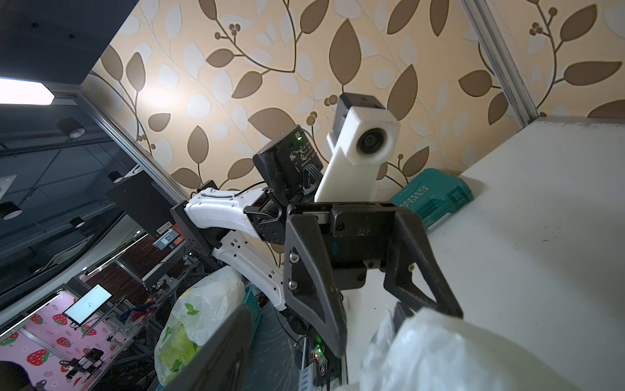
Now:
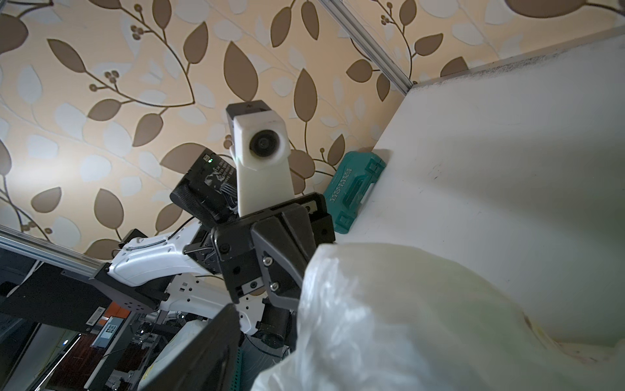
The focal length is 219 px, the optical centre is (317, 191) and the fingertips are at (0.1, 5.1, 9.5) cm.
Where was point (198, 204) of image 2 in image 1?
[277, 174]
